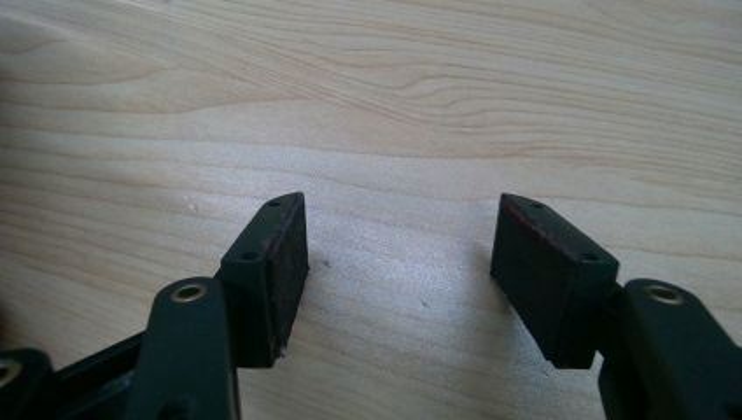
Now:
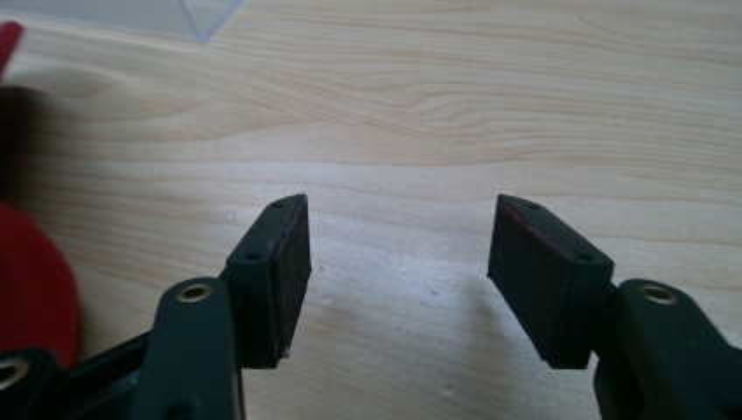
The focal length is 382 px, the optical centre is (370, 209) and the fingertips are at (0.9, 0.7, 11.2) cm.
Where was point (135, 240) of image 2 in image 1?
[74, 229]
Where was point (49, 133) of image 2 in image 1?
out of view
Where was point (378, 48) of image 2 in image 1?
[369, 21]
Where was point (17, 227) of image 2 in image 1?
out of view
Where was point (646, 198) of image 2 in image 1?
[656, 206]
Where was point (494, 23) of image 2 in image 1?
[497, 2]
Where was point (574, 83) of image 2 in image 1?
[582, 74]
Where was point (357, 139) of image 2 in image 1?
[343, 122]
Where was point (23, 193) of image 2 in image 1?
out of view
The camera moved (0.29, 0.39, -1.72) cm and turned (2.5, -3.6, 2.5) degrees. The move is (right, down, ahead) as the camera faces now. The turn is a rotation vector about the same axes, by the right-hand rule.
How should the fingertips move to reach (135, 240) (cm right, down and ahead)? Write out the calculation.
Match in image 1: (74, 229)
Lens distortion: small
Corrected for the turn = (74, 229) rotated by (-2.5, 3.6, -2.5) degrees = (111, 256)
Shift in x = 111 - 135 = -24 px
Pixels from centre = 111 - 370 = -259 px
Depth = (focal length · move right - pixels from centre · move ahead) / shift = (382 · 0.29 - (-259) · (-1.72)) / (-24) = (110.78 - 445.48) / (-24) = -334.7 / (-24) = 13.9 cm
Right of the camera = (x - centre x) · depth / focal length = (135 - 370) · 13.9 / 382 = -8.6 cm
Down from the camera = (y - centre y) · depth / focal length = (240 - 209) · 13.9 / 382 = 1.1 cm
Offset = (right, down, depth) - fingertips = (-8.6, 1.1, 13.9) - (0.9, 0.7, 11.2) = (-9.5, 0.4, 2.7) cm
If I closed now, would that point be between the fingertips? no
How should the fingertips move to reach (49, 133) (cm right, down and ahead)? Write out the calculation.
Match in image 1: out of view, so can't triangulate
Estimated depth ≈ 17.2 cm
Right of the camera ≈ -14.6 cm
Down from the camera ≈ -3.5 cm
Offset = (right, down, depth) - fingertips = (-14.6, -3.5, 17.2) - (0.9, 0.7, 11.2) = (-15.5, -4.2, 6.0) cm
If I closed now, would that point be between the fingertips? no
